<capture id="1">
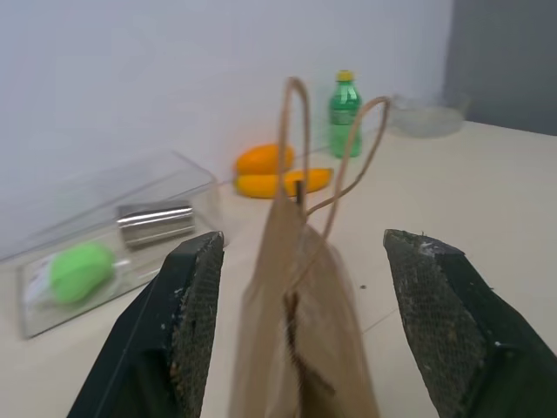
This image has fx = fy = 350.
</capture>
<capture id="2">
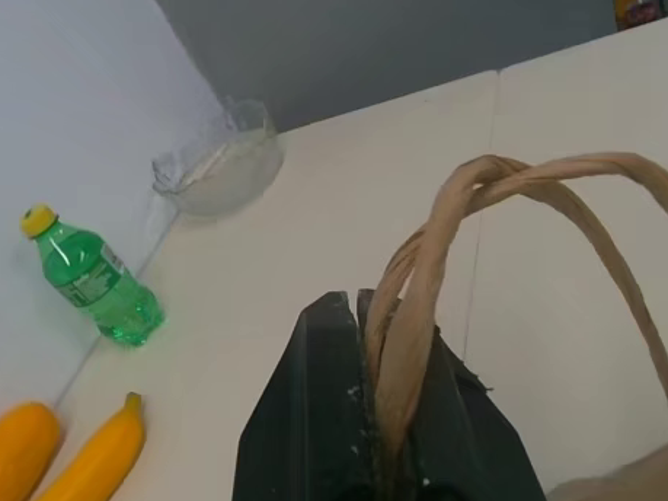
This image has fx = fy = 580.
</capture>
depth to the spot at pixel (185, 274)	0.613 metres
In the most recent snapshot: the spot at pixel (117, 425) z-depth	0.433 metres
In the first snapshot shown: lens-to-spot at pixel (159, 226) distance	0.446 metres
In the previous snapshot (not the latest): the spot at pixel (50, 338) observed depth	0.344 metres
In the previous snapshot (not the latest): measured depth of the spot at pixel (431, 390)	0.076 metres
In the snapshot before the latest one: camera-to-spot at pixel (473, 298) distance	0.065 metres
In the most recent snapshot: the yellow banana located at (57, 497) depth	0.399 metres
